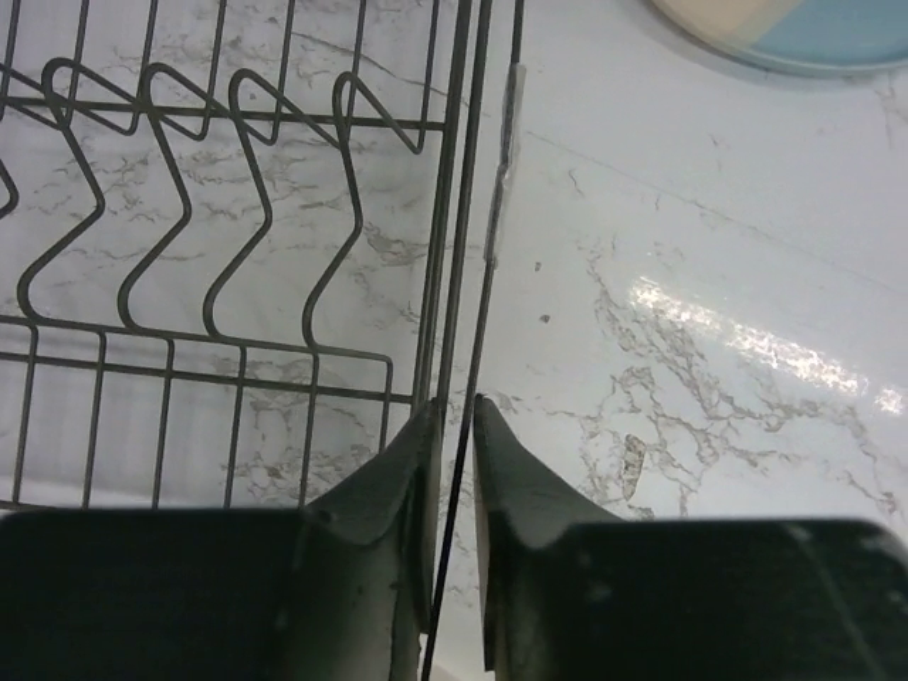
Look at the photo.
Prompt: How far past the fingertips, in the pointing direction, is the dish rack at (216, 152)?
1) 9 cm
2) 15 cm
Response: 2) 15 cm

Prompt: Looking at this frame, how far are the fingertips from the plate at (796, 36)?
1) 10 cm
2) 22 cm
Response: 2) 22 cm

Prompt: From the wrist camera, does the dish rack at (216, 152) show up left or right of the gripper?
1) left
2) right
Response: 1) left

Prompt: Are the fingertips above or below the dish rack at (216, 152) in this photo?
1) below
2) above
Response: 1) below

